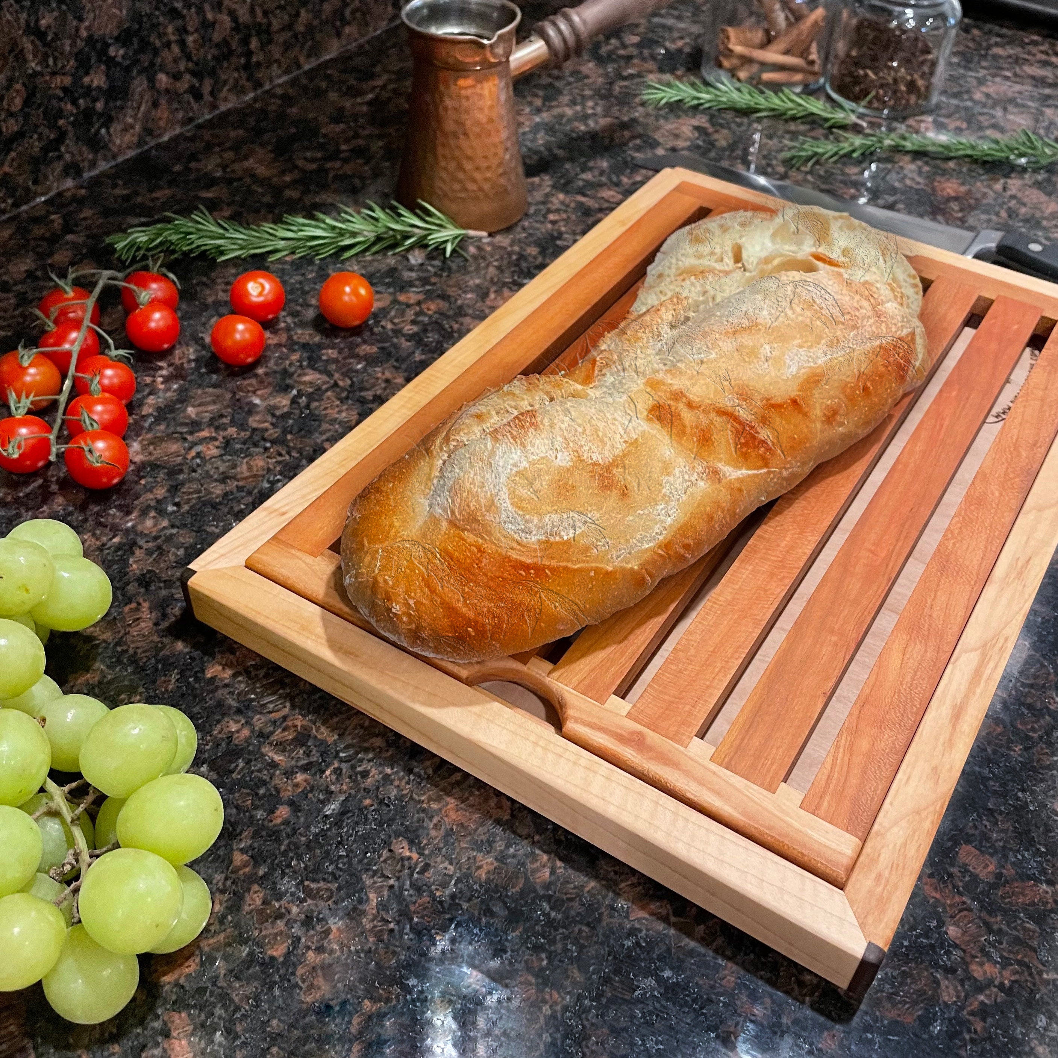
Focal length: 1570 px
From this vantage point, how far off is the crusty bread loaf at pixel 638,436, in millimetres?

around 576 mm

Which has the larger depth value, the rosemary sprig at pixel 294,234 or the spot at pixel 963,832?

the rosemary sprig at pixel 294,234

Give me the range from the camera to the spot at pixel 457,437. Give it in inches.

around 22.6 in

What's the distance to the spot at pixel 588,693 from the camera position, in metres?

around 0.561 m

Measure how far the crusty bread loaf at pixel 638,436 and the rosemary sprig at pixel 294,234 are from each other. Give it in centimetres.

around 26.6 cm

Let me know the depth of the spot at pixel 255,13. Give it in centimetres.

around 83.8 cm

